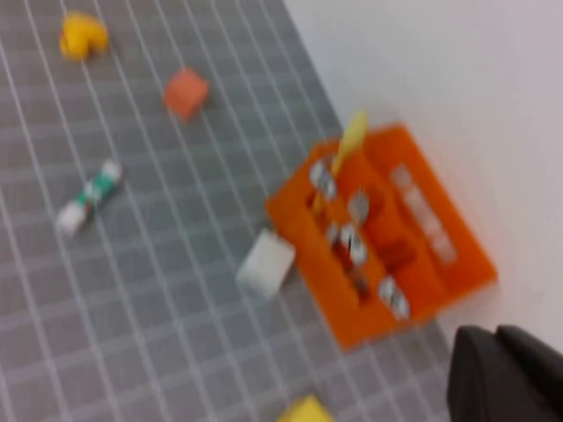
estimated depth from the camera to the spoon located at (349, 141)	0.55 meters
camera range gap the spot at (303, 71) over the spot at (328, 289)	0.14 meters
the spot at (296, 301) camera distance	0.59 meters
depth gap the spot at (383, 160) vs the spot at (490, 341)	0.50 meters
